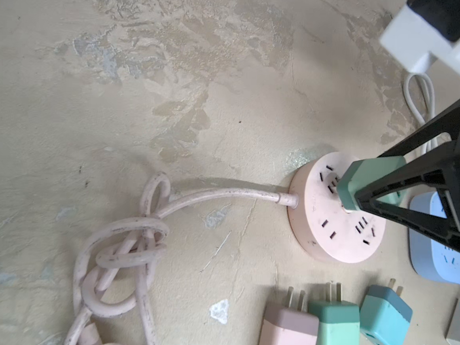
Tearing strips off a print of this image starting at its top, which of the round pink socket or the pink plug located at (285, 340) is torn away first?
Options: the round pink socket | the pink plug
-> the round pink socket
Which half of the photo, left or right, would you crop off to get rid of the teal plug located at (384, 320)?
Options: right | left
-> right
